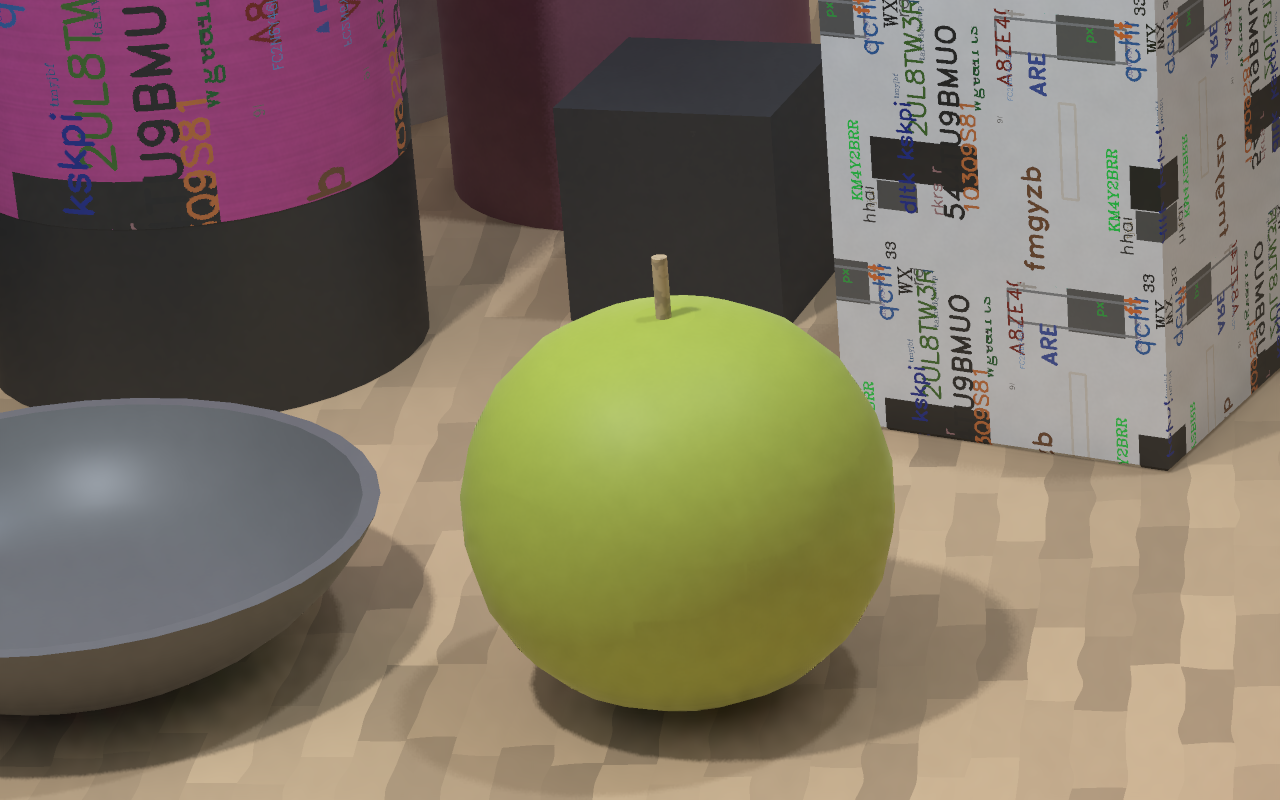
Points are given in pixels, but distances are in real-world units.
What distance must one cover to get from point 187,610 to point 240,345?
96mm

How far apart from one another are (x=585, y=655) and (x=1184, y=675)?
0.326 ft

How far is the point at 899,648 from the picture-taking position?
0.74 metres

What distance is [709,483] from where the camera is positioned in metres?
0.69

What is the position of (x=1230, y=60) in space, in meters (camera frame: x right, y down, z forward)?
(0.105, -0.061, 0.802)

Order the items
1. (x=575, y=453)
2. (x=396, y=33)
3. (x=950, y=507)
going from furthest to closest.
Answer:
(x=396, y=33) > (x=950, y=507) > (x=575, y=453)

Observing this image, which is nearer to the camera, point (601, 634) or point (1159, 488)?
point (601, 634)

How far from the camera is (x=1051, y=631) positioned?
0.75m

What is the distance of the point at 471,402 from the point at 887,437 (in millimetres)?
84

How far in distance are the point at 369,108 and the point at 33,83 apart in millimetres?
64

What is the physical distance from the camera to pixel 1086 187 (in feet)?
2.59

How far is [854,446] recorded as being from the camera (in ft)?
2.32

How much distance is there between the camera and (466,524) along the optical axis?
0.72 metres

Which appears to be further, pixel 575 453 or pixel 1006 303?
pixel 1006 303

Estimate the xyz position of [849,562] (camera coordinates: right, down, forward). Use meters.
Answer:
(0.033, 0.025, 0.706)

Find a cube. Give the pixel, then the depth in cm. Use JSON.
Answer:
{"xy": [697, 174], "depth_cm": 87.3}

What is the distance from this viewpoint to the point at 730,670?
0.70 meters

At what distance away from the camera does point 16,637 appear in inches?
30.11
